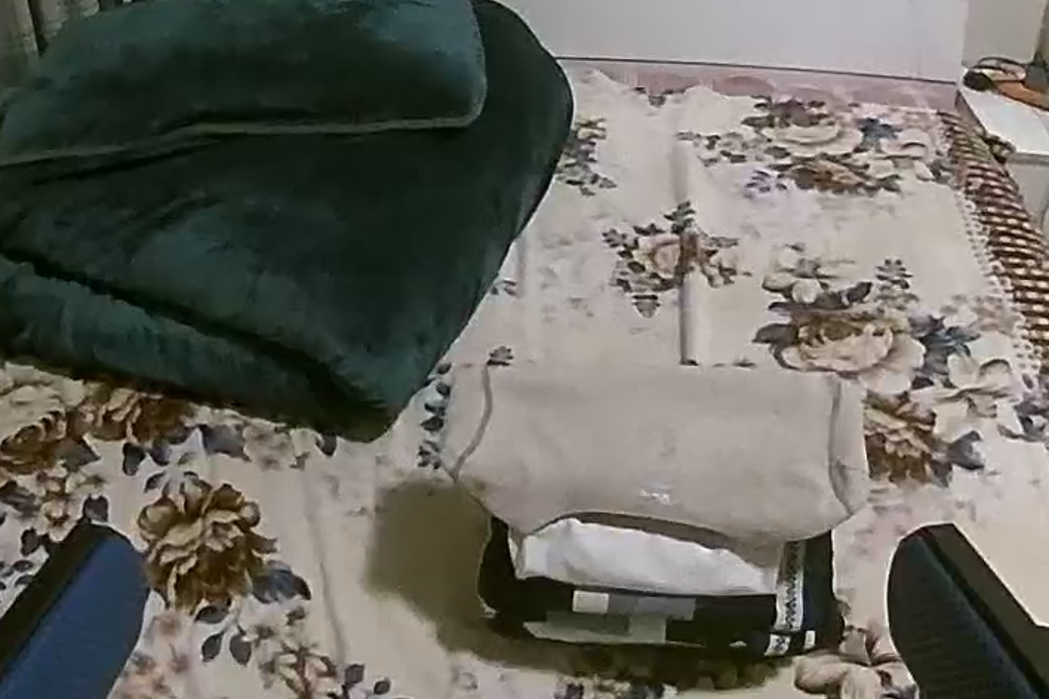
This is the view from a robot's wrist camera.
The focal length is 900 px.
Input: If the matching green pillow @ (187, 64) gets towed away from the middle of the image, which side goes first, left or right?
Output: Left.
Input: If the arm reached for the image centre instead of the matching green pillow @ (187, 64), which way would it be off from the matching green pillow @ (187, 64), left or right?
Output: Right.
